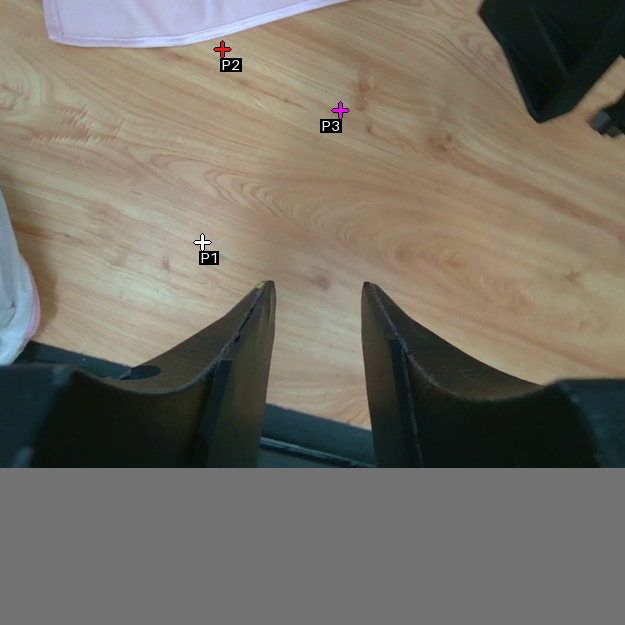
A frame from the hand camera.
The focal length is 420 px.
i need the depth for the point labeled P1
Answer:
about 35 cm
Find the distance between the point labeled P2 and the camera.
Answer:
about 35 cm
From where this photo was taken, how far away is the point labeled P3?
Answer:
about 37 cm
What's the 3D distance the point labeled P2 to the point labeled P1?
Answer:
about 16 cm
